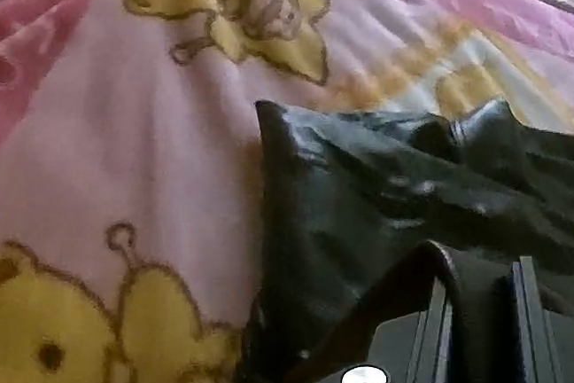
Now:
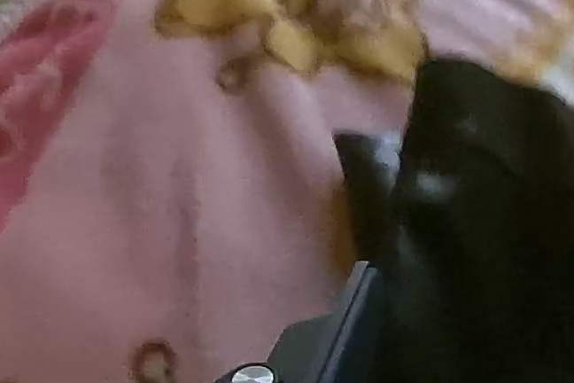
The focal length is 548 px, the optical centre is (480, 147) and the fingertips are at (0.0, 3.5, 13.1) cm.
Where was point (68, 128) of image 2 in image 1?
[59, 70]
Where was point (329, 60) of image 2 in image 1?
[253, 53]
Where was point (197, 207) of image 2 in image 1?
[155, 139]
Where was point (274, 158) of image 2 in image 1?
[211, 115]
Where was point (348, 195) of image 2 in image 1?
[262, 146]
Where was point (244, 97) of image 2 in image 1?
[191, 69]
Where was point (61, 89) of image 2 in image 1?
[53, 40]
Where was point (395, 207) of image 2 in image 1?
[297, 158]
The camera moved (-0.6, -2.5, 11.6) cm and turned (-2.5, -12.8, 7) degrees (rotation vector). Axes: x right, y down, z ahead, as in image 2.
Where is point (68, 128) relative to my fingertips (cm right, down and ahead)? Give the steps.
In image 1: (59, 70)
Lens distortion: too large to triangulate
Depth ≈ 22.4 cm
Right of the camera ≈ -21.3 cm
Down from the camera ≈ -0.9 cm
Offset = (right, down, depth) − fingertips = (-21.3, -0.9, 22.4) − (0.0, 3.5, 13.1) = (-21.3, -4.4, 9.3) cm
Between the fingers? no
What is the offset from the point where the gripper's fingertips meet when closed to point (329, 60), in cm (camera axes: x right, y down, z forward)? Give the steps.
In image 1: (253, 53)
Lens distortion: too large to triangulate
Depth ≈ 32.0 cm
Right of the camera ≈ -9.1 cm
Down from the camera ≈ -5.2 cm
Offset = (right, down, depth) − fingertips = (-9.1, -5.2, 32.0) − (0.0, 3.5, 13.1) = (-9.1, -8.7, 18.9) cm
Between the fingers? no
